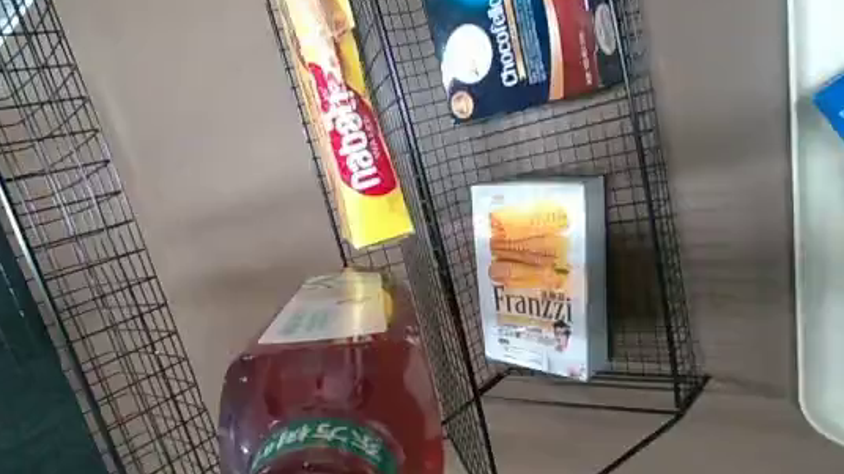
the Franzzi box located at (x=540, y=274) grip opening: 10.3 centimetres
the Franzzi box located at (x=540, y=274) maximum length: 16.1 centimetres
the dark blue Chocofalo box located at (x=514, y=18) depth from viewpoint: 41.0 centimetres
